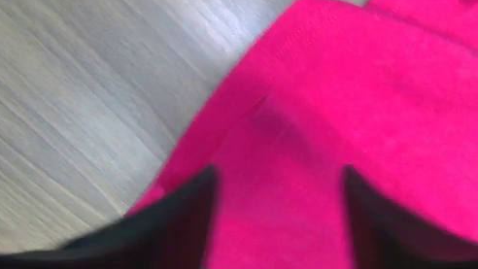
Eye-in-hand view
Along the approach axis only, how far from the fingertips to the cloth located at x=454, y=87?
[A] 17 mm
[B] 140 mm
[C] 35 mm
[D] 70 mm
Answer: [D] 70 mm
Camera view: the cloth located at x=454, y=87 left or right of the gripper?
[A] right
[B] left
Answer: [A] right
